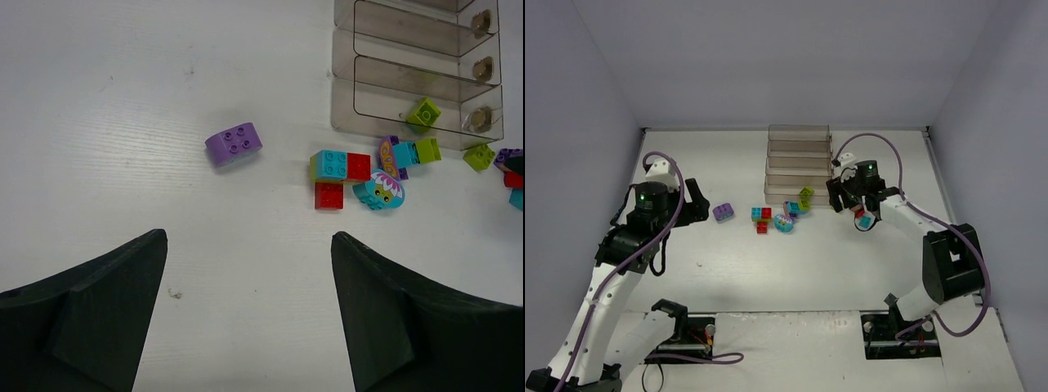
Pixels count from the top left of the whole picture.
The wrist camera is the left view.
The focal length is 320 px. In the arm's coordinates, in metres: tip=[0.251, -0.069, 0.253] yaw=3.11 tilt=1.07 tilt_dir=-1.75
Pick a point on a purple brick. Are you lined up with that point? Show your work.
Purple brick: pixel (234, 145)
Where the gripper would land if lowered straight down: (201, 247)
Gap right in the image ≈ 0.029 m
Gap up in the image ≈ 0.114 m
Image right, in the arm's axes = (cos(yaw), sin(yaw)) = (cos(3.11), sin(3.11)) = (-1.000, 0.032)
Image up, in the arm's axes = (-sin(yaw), cos(yaw)) = (-0.032, -1.000)
Move = gap right * image right + gap up * image up = 0.029 * (-1.000, 0.032) + 0.114 * (-0.032, -1.000) = (-0.033, -0.113) m
Target = tip + move = (0.251, -0.069) + (-0.033, -0.113) = (0.218, -0.182) m
Distance to move = sqrt((-0.033)^2 + (-0.113)^2) = 0.118 m
Lined up (within 0.02 m)? 0.118 >= 0.02, so no
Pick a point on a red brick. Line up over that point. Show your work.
Red brick: pixel (329, 197)
Where the gripper would land if lowered straight down: (201, 247)
Gap right in the image ≈ 0.156 m
Gap up in the image ≈ 0.065 m
Image right, in the arm's axes = (cos(yaw), sin(yaw)) = (cos(3.11), sin(3.11)) = (-1.000, 0.032)
Image up, in the arm's axes = (-sin(yaw), cos(yaw)) = (-0.032, -1.000)
Move = gap right * image right + gap up * image up = 0.156 * (-1.000, 0.032) + 0.065 * (-0.032, -1.000) = (-0.158, -0.060) m
Target = tip + move = (0.251, -0.069) + (-0.158, -0.060) = (0.093, -0.129) m
Distance to move = sqrt((-0.158)^2 + (-0.060)^2) = 0.169 m
Lined up to begin with (within 0.02 m)? 0.169 >= 0.02, so no
